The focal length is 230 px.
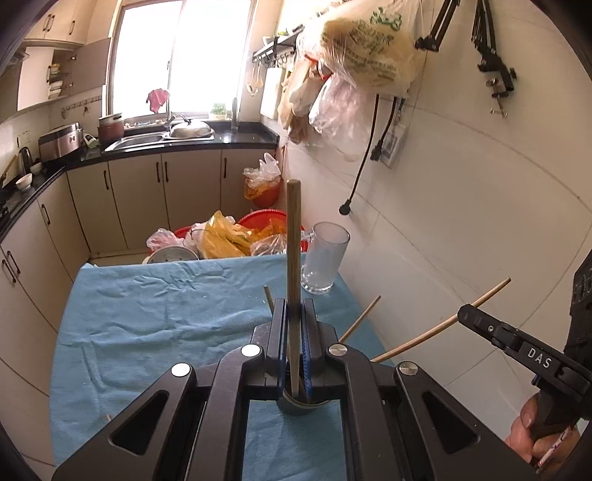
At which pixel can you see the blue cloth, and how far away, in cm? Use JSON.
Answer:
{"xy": [155, 315], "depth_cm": 38.8}

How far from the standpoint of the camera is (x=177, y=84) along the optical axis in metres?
1.26

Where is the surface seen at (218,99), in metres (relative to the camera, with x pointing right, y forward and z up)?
(-0.599, 1.464, 1.169)

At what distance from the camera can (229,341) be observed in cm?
38.7

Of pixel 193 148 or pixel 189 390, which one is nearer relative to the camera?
pixel 189 390

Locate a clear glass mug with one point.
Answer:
(325, 257)

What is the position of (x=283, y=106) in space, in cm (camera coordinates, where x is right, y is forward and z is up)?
(-4.7, 90.7, 65.0)

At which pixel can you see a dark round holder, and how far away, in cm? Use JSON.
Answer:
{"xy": [298, 405], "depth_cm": 24.3}

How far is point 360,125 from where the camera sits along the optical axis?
21.54 inches

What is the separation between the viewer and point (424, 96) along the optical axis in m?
0.37

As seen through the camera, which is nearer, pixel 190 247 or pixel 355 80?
pixel 355 80

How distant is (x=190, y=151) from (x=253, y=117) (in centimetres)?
69.4

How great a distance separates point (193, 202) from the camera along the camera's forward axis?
1.35 m

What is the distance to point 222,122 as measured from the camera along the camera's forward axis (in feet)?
4.99

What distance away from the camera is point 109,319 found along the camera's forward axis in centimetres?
33.9

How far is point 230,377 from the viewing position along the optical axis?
2.44 inches

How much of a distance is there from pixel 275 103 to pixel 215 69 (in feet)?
2.31

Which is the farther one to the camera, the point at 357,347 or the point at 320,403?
the point at 357,347

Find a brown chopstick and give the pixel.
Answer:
[293, 266]

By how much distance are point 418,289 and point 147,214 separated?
1521 millimetres

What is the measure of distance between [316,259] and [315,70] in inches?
24.36
